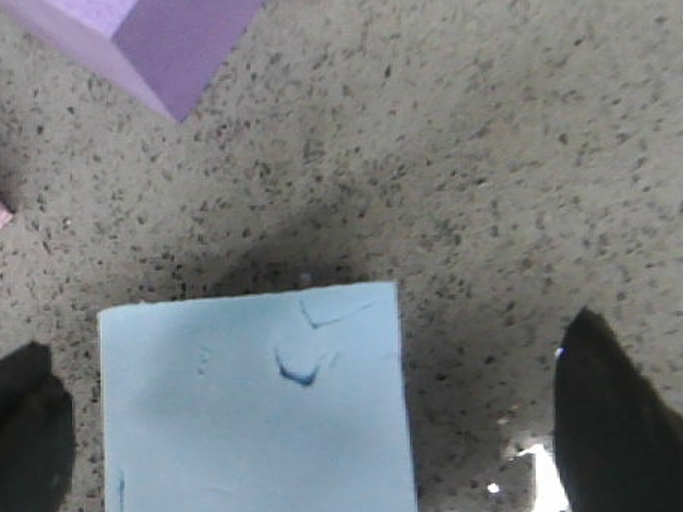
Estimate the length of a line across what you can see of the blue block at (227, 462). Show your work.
Physical size ≈ 5.8 cm
Endpoints: (107, 474), (409, 446)
Size in pixels = √((409 - 107)² + (474 - 446)²) = 303 px
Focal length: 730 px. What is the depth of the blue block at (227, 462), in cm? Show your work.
Depth = focal length × physical size / size in pixels = 730 × 5.8 / 303 = 14.0 cm
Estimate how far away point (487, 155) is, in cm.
21.0
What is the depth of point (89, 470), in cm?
20.0
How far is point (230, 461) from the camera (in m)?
0.141
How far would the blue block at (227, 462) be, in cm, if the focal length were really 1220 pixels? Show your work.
Depth = focal length × physical size / size in pixels = 1220 × 5.8 / 303 = 23.4 cm
